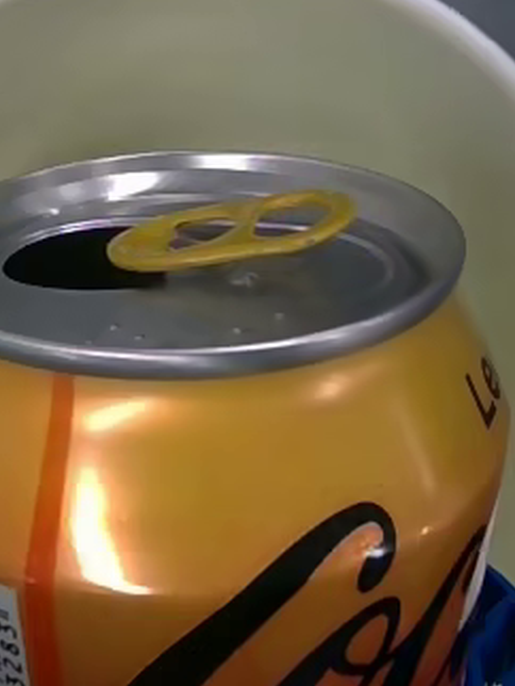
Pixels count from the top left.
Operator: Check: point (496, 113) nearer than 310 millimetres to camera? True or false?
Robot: true
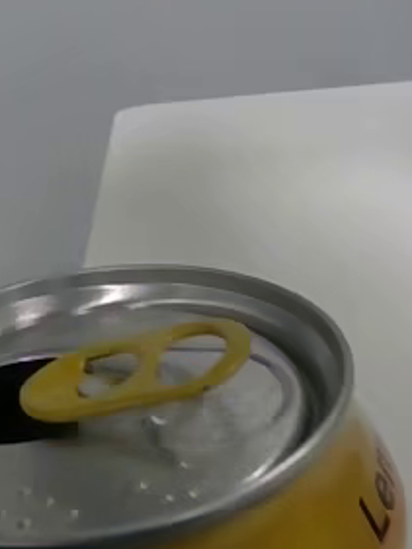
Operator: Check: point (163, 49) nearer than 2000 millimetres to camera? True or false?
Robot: true
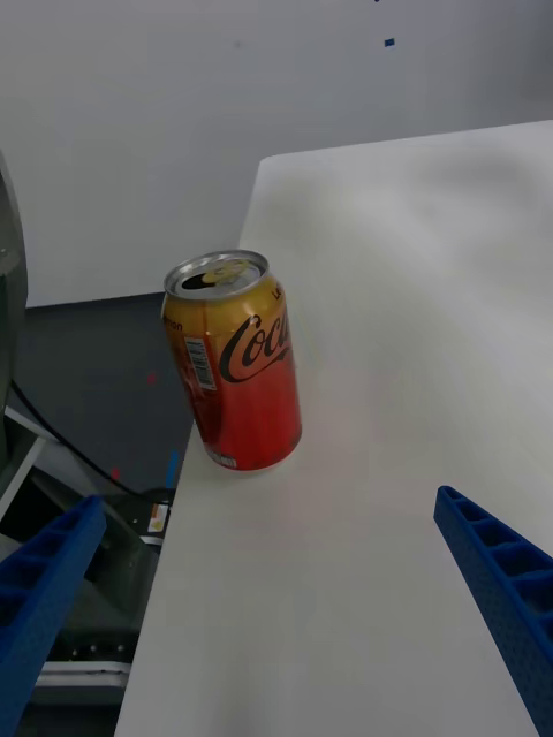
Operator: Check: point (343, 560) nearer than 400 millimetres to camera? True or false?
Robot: true
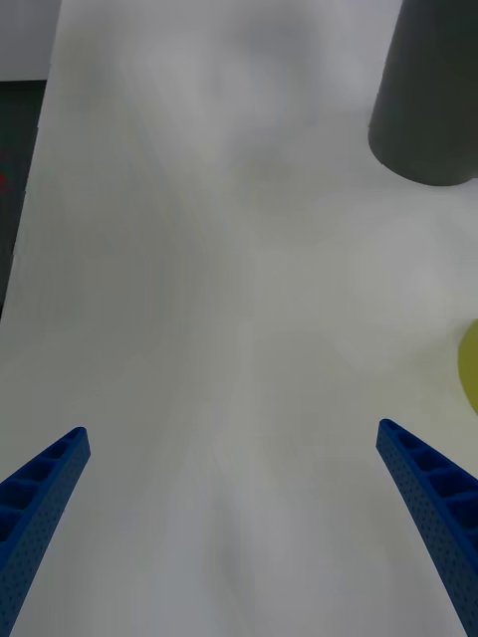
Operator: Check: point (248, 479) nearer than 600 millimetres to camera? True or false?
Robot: true
